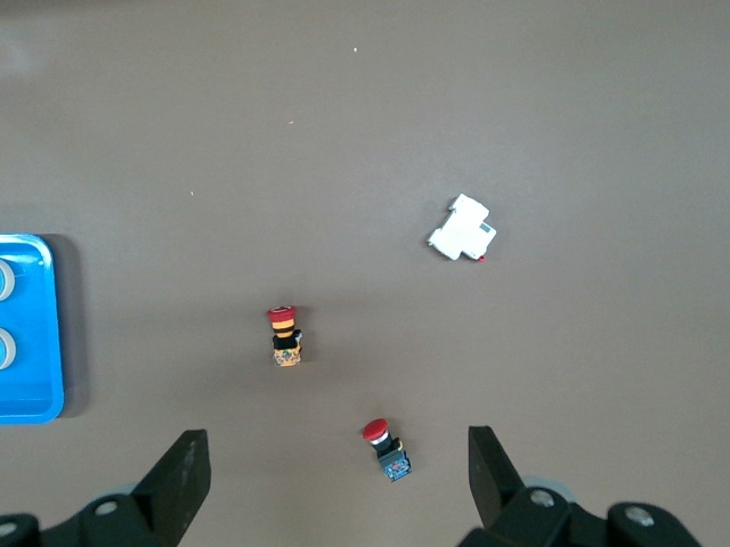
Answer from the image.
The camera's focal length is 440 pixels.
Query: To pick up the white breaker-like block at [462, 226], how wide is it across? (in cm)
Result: 6.4 cm
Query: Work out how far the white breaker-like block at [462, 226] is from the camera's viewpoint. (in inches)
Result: 22.2 in
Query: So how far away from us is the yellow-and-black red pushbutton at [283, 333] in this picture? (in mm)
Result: 588 mm
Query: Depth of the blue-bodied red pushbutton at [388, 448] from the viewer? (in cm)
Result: 60.3 cm
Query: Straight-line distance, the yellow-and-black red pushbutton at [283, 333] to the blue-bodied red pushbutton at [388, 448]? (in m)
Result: 0.213 m
